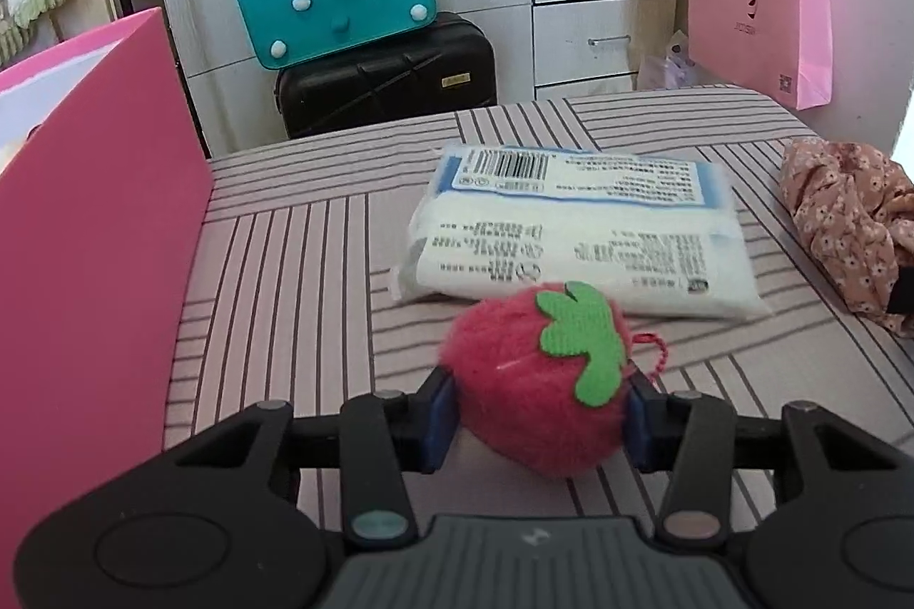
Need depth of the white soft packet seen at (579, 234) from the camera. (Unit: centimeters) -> 19.4 cm.
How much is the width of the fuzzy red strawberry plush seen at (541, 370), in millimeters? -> 47 mm.
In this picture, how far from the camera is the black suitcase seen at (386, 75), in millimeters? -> 729 mm.
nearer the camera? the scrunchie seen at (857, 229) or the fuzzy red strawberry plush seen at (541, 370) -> The fuzzy red strawberry plush.
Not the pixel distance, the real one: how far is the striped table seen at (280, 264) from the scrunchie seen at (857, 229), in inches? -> 9.4 in.
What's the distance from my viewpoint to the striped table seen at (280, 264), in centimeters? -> 21.3 cm.
